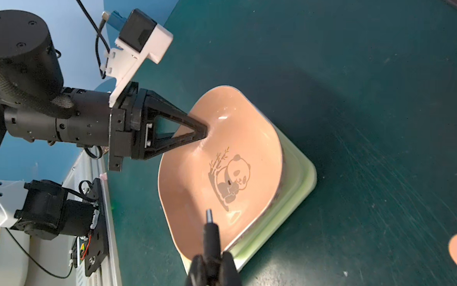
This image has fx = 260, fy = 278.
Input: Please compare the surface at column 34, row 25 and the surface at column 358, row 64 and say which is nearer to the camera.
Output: surface at column 34, row 25
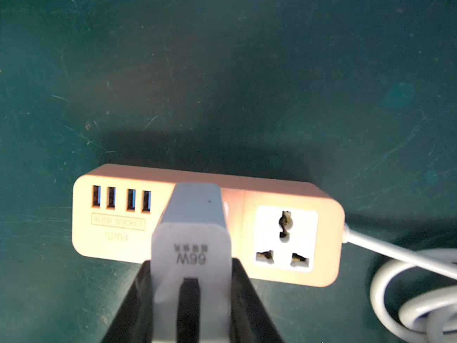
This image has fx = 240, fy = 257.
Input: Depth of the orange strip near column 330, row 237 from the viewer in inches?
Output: 5.7
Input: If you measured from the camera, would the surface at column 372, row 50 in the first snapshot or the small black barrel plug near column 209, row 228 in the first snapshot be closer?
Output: small black barrel plug near column 209, row 228 in the first snapshot
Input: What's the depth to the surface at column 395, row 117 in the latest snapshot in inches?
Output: 6.6
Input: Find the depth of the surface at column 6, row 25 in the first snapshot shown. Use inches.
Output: 7.2
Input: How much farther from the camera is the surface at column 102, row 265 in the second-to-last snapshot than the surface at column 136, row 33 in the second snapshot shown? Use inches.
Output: 13.0
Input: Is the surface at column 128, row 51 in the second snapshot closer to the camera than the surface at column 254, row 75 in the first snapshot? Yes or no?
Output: Yes
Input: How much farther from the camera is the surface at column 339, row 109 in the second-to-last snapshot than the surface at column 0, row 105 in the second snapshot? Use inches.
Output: 5.1
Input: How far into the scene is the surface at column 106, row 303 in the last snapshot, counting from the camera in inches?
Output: 6.9
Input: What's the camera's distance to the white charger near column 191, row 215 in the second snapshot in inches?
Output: 3.3
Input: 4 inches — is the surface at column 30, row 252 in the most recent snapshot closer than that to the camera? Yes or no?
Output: No
